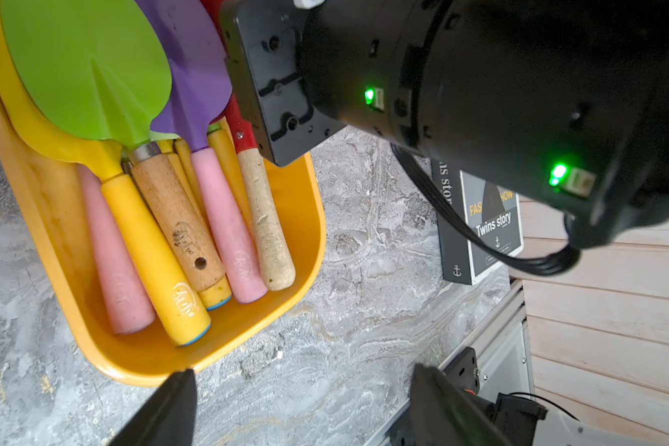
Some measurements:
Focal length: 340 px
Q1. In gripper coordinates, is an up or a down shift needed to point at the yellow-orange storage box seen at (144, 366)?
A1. down

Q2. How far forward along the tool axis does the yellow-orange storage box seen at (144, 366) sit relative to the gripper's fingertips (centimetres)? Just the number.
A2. 5.7

